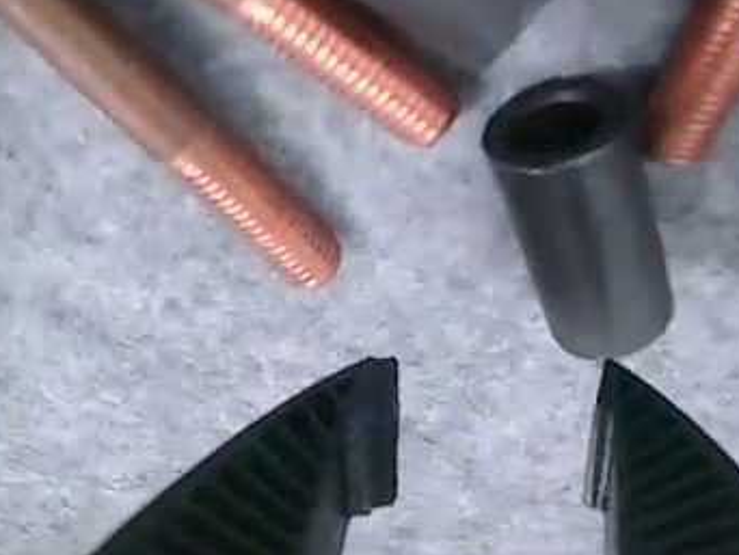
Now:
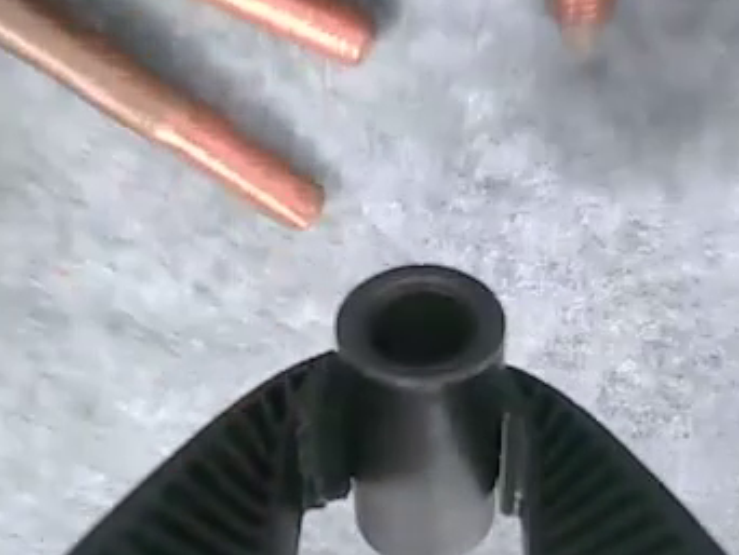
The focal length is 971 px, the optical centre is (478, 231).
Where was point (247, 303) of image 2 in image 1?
[217, 328]
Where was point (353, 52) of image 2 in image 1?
[426, 133]
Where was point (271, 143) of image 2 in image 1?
[295, 185]
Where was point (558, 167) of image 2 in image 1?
hidden
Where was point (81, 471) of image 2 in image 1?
out of view
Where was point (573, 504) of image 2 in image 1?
on the gripper
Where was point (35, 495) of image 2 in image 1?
out of view
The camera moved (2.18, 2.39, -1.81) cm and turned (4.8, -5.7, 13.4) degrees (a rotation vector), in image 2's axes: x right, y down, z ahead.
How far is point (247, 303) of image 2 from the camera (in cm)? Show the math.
Match in image 1: (217, 328)
Lens distortion: small
With the camera's turn undone = (217, 328) rotated by (-4.8, 5.7, -13.4) degrees = (353, 454)
Shift in y = 454 - 303 = 151 px
Pixels from centre = 454 - 231 = 223 px
Depth = (focal length · move down - pixels from centre · move ahead) / shift = (971 · 2.39 - 223 · (-1.81)) / 151 = (2320.69 - (-403.63)) / 151 = 2724.32 / 151 = 18.0 cm
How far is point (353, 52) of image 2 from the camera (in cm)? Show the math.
Match in image 1: (426, 133)
Lens distortion: small
With the camera's turn undone = (426, 133) rotated by (-4.8, 5.7, -13.4) degrees = (510, 217)
Shift in y = 217 - 52 = 165 px
Pixels from centre = 217 - 231 = -14 px
Depth = (focal length · move down - pixels from centre · move ahead) / shift = (971 · 2.39 - (-14) · (-1.81)) / 165 = (2320.69 - 25.34) / 165 = 2295.35 / 165 = 13.9 cm
